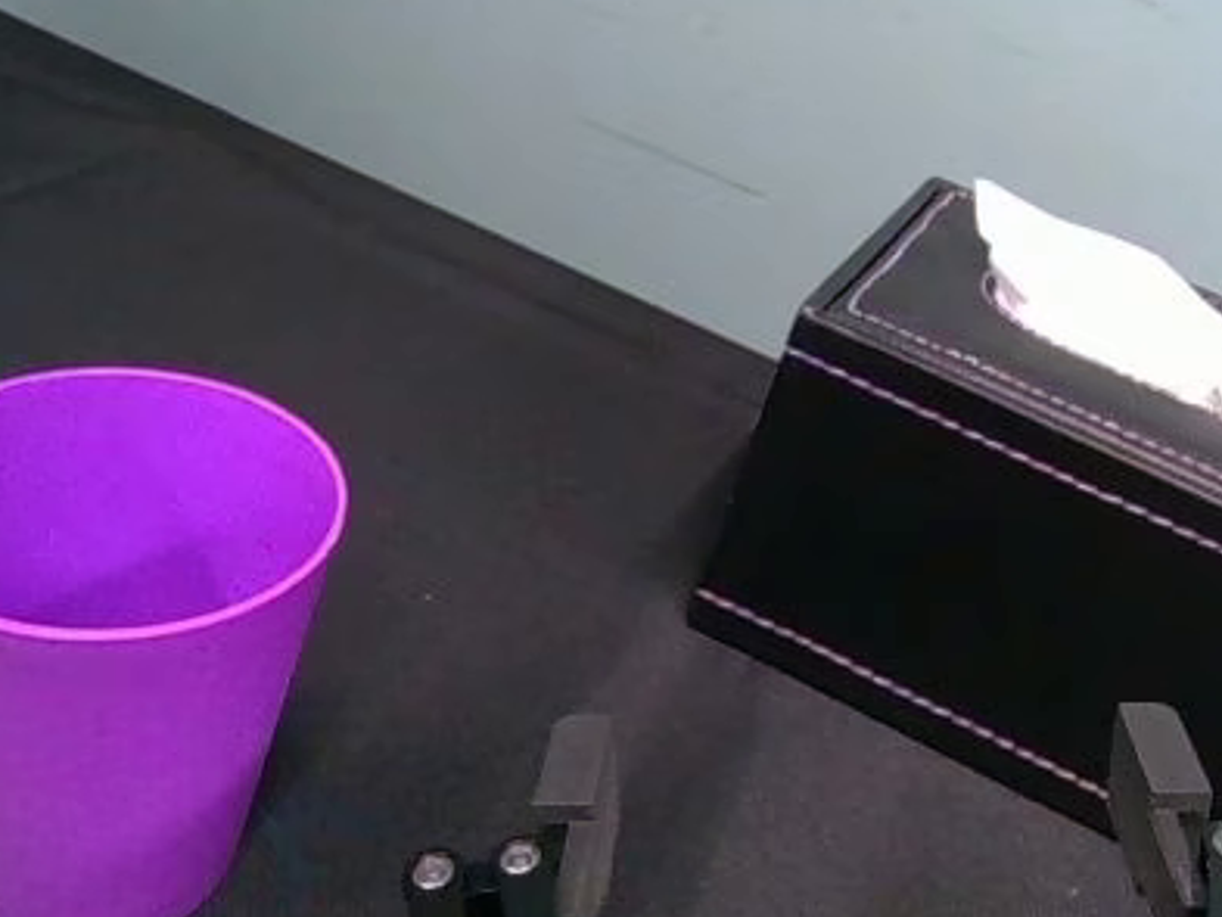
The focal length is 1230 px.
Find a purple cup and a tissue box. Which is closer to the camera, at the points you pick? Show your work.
Purple cup: at (91, 663), depth ≈ 15.6 cm
Tissue box: at (1180, 539), depth ≈ 25.9 cm
Depths: 15.6 < 25.9
Closer to the camera: purple cup
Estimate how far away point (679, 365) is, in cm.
42.2
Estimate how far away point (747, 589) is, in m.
0.304
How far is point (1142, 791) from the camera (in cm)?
16.3
